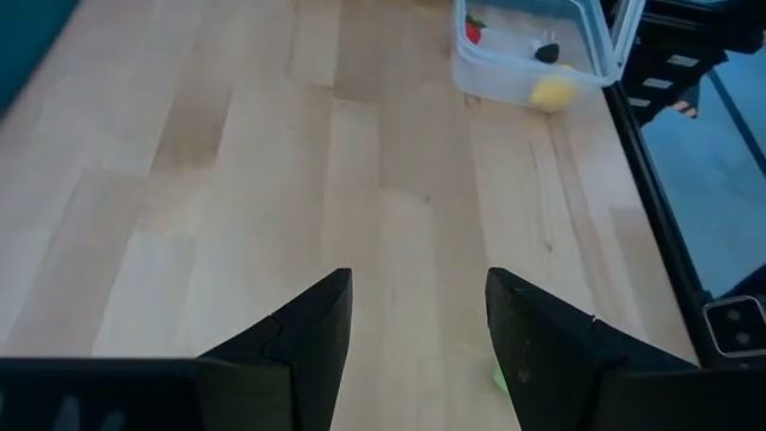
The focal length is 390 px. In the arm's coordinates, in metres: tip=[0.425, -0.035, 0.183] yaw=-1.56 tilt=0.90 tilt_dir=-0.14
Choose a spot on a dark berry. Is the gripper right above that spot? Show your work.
Dark berry: pixel (547, 53)
Spot straight below the gripper: (350, 381)
Offset right in the image: about 0.210 m
Offset up in the image: about 0.359 m
Image right, in the arm's axes = (cos(yaw), sin(yaw)) = (cos(-1.56), sin(-1.56)) = (0.011, -1.000)
Image up, in the arm's axes = (-sin(yaw), cos(yaw)) = (1.000, 0.011)
Move = offset right * image right + offset up * image up = 0.210 * (0.011, -1.000) + 0.359 * (1.000, 0.011) = (0.361, -0.206) m
Goal = tip + move = (0.425, -0.035) + (0.361, -0.206) = (0.786, -0.241) m
Distance to move = sqrt(0.361^2 + (-0.206)^2) = 0.416 m
Lined up (within 0.02 m)? 0.416 >= 0.02, so no
